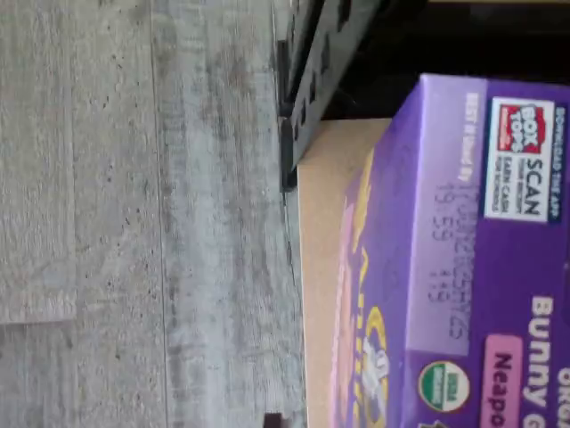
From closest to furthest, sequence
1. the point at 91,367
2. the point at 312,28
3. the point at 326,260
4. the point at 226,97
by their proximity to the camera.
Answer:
1. the point at 312,28
2. the point at 326,260
3. the point at 91,367
4. the point at 226,97

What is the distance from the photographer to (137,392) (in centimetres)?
36.2

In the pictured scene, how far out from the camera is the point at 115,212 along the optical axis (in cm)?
36.9

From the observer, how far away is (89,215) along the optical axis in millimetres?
367

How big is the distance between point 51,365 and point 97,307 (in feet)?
0.154

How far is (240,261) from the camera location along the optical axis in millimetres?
376

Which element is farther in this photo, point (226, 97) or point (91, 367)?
point (226, 97)

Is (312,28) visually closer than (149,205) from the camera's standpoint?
Yes

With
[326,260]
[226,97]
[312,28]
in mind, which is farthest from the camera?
[226,97]

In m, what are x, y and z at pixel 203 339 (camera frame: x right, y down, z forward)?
(-0.061, 0.079, 0.369)

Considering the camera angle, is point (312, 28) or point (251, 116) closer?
point (312, 28)

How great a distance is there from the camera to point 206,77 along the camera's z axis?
1.257ft

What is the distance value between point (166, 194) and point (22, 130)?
0.345ft

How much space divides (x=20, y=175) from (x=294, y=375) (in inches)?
9.11

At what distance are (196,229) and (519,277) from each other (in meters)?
0.283

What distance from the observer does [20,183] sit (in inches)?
14.36

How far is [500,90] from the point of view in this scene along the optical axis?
0.121 meters

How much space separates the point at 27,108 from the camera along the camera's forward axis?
1.210 feet

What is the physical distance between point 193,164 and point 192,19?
0.342 feet

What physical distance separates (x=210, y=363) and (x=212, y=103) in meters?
0.181

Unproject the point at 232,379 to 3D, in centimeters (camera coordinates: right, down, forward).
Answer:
(-4.2, 10.7, 36.9)

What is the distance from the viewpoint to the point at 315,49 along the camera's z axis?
8.16 inches

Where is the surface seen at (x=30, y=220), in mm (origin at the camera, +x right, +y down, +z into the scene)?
(-176, -2, 363)
